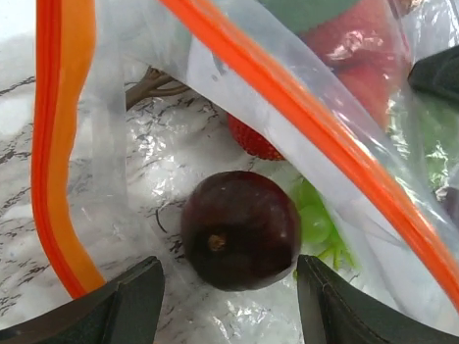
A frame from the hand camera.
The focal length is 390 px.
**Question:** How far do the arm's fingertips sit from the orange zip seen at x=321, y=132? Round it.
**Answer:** 7 cm

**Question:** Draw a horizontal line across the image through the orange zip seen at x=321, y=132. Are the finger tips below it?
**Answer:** yes

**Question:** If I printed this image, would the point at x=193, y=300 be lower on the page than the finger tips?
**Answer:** yes

